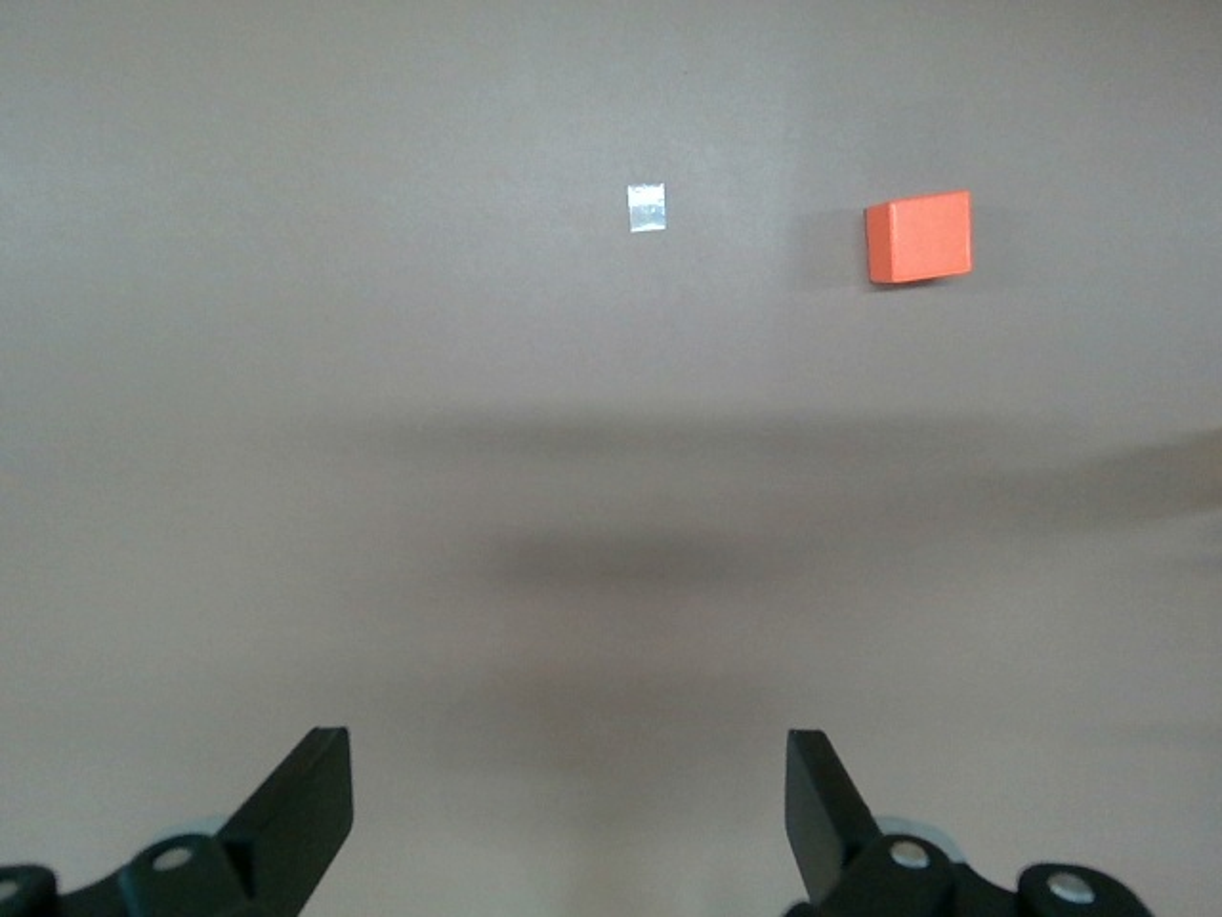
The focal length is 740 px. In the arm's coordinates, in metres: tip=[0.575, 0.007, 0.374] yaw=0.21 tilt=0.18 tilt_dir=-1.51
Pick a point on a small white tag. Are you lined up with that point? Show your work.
Small white tag: pixel (646, 199)
Where the gripper would land: (616, 415)
Error right in the image ≈ 0.022 m
Error up in the image ≈ 0.148 m
Image right, in the arm's axes = (cos(yaw), sin(yaw)) = (cos(0.21), sin(0.21)) = (0.978, 0.208)
Image up, in the arm's axes = (-sin(yaw), cos(yaw)) = (-0.208, 0.978)
Move = error right * image right + error up * image up = 0.022 * (0.978, 0.208) + 0.148 * (-0.208, 0.978) = (-0.009, 0.149) m
Target = tip + move = (0.575, 0.007) + (-0.009, 0.149) = (0.566, 0.156) m
Length of the move = sqrt((-0.009)^2 + 0.149^2) = 0.149 m
Lined up (within 0.02 m)? 0.149 >= 0.02, so no
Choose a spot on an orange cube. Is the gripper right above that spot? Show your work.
Orange cube: pixel (919, 237)
Where the gripper would land: (616, 415)
Error right in the image ≈ 0.192 m
Error up in the image ≈ 0.120 m
Image right, in the arm's axes = (cos(yaw), sin(yaw)) = (cos(0.21), sin(0.21)) = (0.978, 0.208)
Image up, in the arm's axes = (-sin(yaw), cos(yaw)) = (-0.208, 0.978)
Move = error right * image right + error up * image up = 0.192 * (0.978, 0.208) + 0.120 * (-0.208, 0.978) = (0.163, 0.157) m
Target = tip + move = (0.575, 0.007) + (0.163, 0.157) = (0.738, 0.164) m
Length of the move = sqrt(0.163^2 + 0.157^2) = 0.226 m
Lined up (within 0.02 m)? 0.226 >= 0.02, so no
